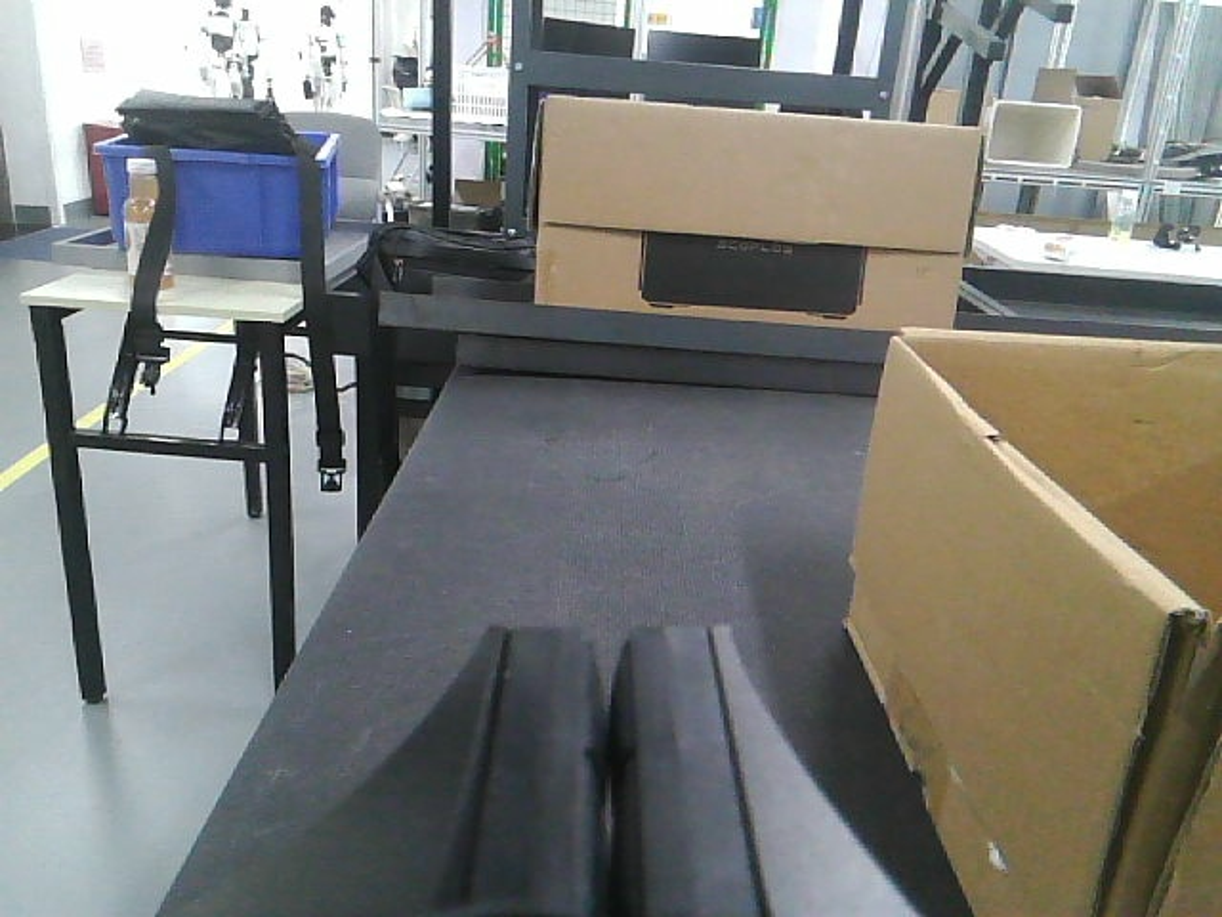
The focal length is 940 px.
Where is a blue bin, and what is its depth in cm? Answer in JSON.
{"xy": [235, 195], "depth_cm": 155.1}
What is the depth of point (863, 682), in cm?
55.9
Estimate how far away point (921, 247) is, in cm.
104.4
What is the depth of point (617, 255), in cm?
103.5
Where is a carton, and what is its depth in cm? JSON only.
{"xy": [680, 209], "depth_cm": 102.0}
